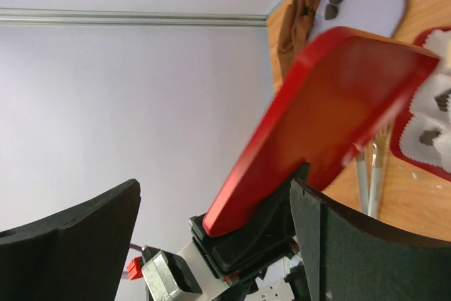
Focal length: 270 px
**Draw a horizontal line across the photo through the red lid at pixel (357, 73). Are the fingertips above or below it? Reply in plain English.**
In the photo, the fingertips are below the red lid at pixel (357, 73).

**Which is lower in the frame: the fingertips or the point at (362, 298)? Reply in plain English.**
In the frame, the point at (362, 298) appears lower than the fingertips.

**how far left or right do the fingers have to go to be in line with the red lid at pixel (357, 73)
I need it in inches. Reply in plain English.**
The side-to-side move that centers the gripper on the red lid at pixel (357, 73) is 3.5 inches to the right.

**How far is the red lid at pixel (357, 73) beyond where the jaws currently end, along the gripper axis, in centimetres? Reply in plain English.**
Ignoring sideways offset, the red lid at pixel (357, 73) is ahead of the fingertips along the approach axis by 6.4 centimetres.

